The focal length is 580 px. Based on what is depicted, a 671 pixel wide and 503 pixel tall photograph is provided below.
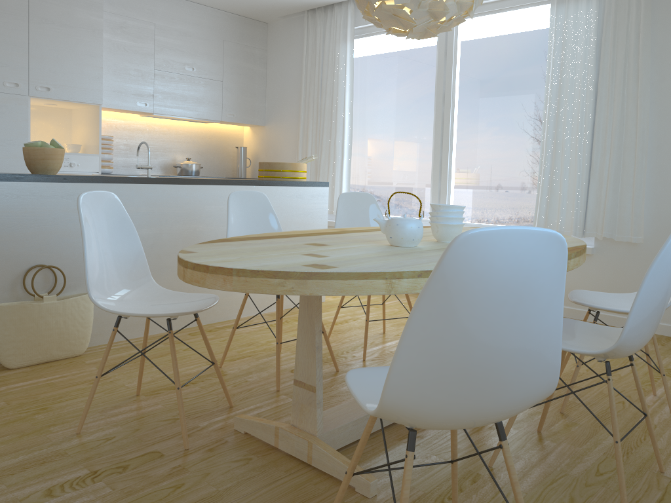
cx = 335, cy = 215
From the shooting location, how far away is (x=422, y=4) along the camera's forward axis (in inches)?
88.6

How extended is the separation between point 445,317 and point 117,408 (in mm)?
1797

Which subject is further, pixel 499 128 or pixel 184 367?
pixel 499 128

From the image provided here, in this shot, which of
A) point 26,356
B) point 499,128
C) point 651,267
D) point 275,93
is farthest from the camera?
point 275,93

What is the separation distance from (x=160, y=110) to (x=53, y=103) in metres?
0.99

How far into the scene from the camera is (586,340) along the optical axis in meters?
2.02

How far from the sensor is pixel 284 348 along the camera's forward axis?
130 inches

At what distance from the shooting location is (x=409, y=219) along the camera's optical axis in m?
2.20

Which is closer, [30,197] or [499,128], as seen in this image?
[30,197]

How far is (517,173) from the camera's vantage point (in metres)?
4.67

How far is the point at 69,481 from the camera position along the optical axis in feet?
5.99

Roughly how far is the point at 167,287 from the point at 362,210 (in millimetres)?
1289

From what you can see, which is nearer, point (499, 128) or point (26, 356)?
point (26, 356)

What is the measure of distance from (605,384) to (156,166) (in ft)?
15.5

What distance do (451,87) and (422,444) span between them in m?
3.54

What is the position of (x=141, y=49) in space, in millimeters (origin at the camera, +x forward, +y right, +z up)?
(5458, -1822, 1558)

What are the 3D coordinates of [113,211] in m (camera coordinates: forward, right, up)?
(2.39, -0.92, 0.02)

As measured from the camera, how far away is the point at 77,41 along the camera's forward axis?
4.82m

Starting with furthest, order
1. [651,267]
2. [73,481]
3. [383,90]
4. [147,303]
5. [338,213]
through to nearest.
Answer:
[383,90] > [338,213] > [147,303] > [73,481] > [651,267]

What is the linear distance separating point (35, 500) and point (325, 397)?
1215 millimetres

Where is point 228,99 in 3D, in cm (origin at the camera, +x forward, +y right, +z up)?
(622, -115, 124)

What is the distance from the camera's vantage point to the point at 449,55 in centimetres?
504

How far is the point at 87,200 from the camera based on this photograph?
7.35ft
